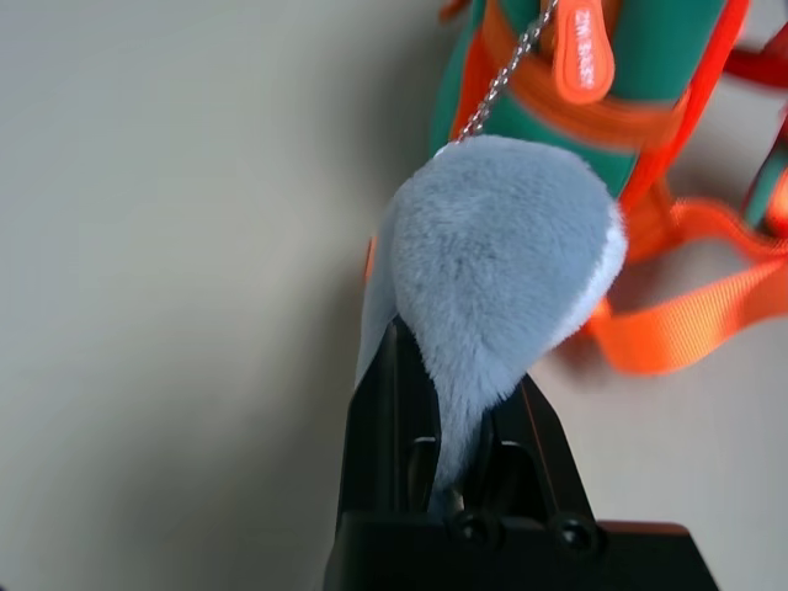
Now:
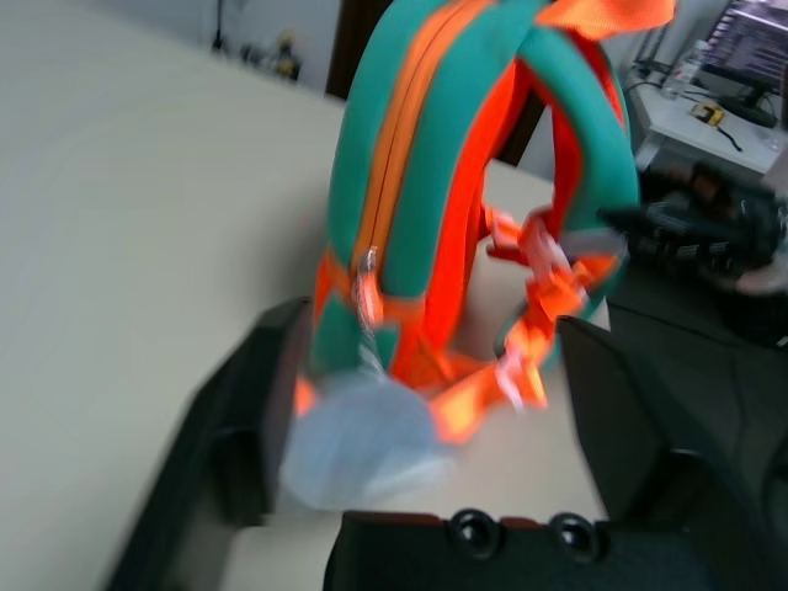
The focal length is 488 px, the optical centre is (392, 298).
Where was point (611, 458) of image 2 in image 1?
on the gripper
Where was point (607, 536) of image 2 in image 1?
on the gripper
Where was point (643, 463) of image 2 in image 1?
on the gripper
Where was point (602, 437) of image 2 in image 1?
on the gripper
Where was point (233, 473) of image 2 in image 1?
on the gripper
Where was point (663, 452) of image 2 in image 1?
on the gripper
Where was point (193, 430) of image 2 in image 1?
on the gripper
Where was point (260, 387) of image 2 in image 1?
on the gripper
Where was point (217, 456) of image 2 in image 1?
on the gripper
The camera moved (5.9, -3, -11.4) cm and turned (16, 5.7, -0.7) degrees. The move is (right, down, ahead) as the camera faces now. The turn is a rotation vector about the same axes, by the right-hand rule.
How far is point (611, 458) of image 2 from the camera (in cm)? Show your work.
In image 1: it moves with the camera, so can't triangulate
Depth by eye ≈ 9.5 cm
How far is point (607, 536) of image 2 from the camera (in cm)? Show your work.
In image 1: it moves with the camera, so can't triangulate
Depth by eye ≈ 6.1 cm
